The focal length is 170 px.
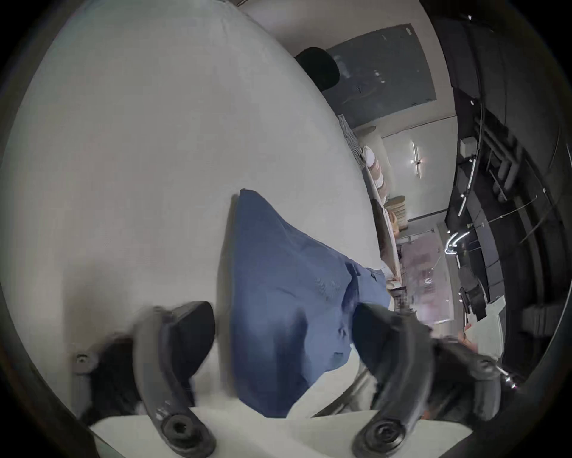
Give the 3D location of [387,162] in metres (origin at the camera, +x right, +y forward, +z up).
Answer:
(2.028, 2.855, 1.331)

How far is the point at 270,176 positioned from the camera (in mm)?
178

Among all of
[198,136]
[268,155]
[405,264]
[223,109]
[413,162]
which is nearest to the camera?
[198,136]

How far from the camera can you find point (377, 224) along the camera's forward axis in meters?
1.720

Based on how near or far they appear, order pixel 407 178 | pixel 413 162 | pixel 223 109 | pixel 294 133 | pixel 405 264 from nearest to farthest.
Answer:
pixel 223 109 < pixel 294 133 < pixel 413 162 < pixel 407 178 < pixel 405 264

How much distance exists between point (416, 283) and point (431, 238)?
1978 mm

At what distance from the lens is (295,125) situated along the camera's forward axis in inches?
11.18

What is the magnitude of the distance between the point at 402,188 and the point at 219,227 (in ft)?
15.568

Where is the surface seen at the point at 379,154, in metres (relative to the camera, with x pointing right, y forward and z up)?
(1.748, 2.667, 1.395)

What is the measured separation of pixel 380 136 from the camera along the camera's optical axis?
2.462 meters

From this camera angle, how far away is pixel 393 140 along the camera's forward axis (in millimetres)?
2534

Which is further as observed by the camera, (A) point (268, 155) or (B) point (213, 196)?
(A) point (268, 155)

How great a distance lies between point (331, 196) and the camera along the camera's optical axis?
0.328 m

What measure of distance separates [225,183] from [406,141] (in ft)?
12.270

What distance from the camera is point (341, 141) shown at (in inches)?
28.76

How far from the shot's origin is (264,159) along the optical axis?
17.7 centimetres

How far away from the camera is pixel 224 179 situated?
12.7 cm

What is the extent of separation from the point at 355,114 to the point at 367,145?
57.7 centimetres

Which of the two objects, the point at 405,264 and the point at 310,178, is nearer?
the point at 310,178

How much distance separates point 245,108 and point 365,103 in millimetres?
2992

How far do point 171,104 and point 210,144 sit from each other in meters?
0.053

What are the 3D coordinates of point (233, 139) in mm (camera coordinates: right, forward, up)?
(-51, 145, 86)

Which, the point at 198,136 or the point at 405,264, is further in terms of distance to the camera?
the point at 405,264
